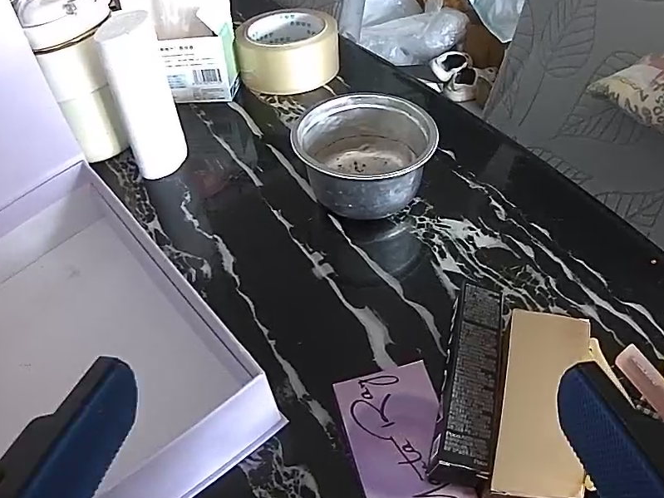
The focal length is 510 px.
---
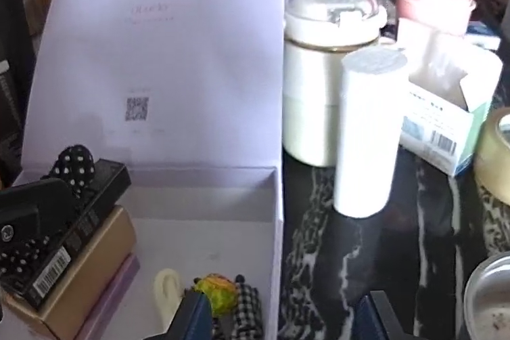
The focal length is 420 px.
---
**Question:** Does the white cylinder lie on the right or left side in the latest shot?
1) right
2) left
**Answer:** 1

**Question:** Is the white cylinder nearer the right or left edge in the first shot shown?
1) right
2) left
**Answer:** 2

